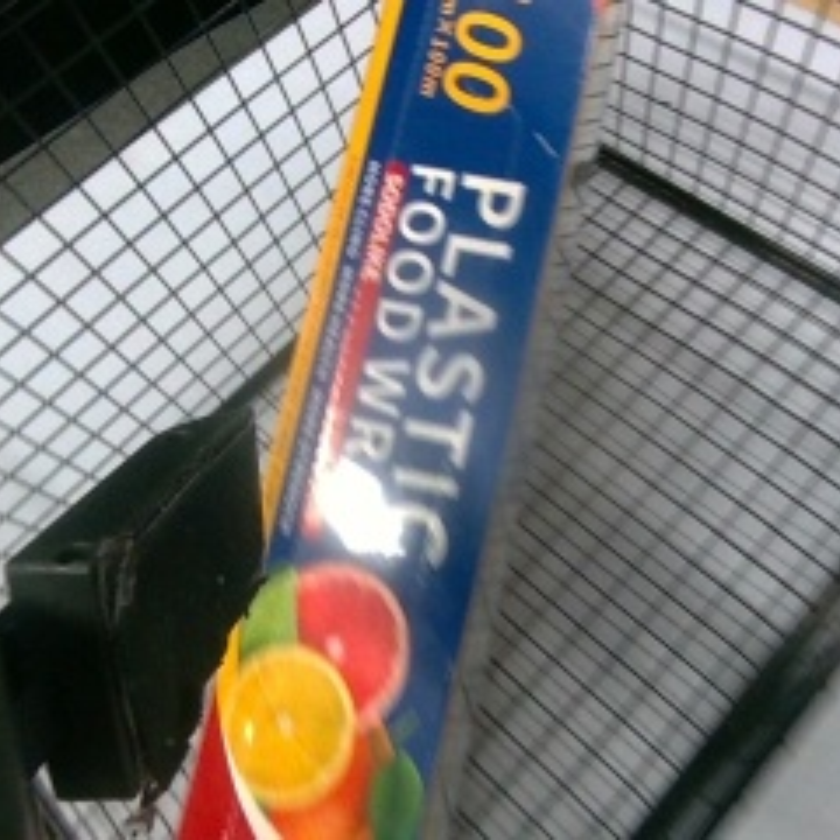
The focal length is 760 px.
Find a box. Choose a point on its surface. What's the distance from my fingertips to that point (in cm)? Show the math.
Where the fingertips would meet: at (537, 478), depth: about 11.2 cm
Box: at (337, 719), depth: about 15.1 cm
Ahead = object depth - fingertip depth = 15.1 - 11.2 = 3.9 cm
Right of the fingertips: about -3.7 cm
Down from the fingertips: about 5.1 cm
Straight-line distance = sqrt(ahead^2 + right^2 + down^2) = sqrt(3.9^2 + (-3.7)^2 + 5.1^2) = 7.4 cm
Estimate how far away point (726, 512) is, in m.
0.249
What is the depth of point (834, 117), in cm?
30.5
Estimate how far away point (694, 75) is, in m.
0.323
